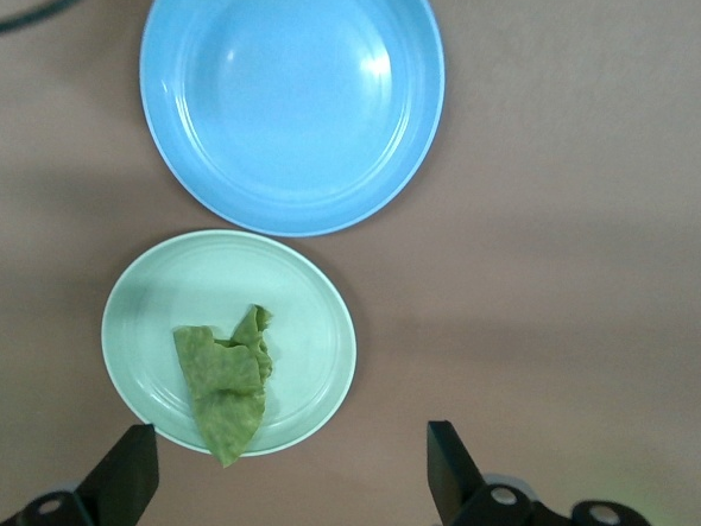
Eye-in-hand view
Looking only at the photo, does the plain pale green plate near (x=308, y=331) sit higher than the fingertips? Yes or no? Yes.
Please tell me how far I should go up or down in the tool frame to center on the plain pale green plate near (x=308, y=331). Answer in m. down 0.022
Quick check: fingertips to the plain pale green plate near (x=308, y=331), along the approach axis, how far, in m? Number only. 0.210
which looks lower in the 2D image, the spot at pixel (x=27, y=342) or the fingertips The fingertips.
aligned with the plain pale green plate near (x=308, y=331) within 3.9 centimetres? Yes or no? Yes.
